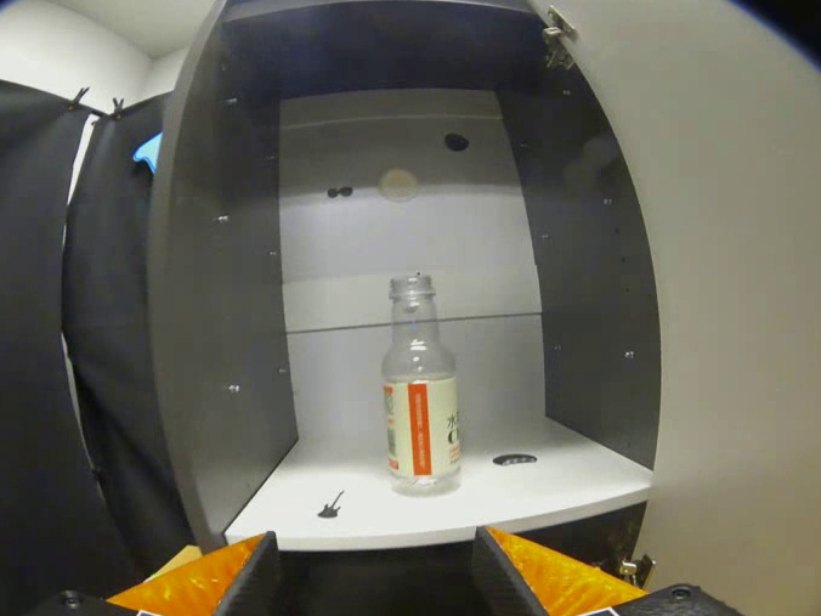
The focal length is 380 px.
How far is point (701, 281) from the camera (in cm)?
17.6
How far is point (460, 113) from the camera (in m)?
0.460
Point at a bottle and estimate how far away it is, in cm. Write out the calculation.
Position in the image: (417, 363)
Endpoints: (382, 387), (456, 381)
Size in the image = √((456 - 382)² + (387 - 381)²) = 74 px
Actual size ≈ 5.6 cm
Depth = focal length × actual size / size in the image = 380 × 5.6 / 74 = 28.8 cm
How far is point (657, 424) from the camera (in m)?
0.247
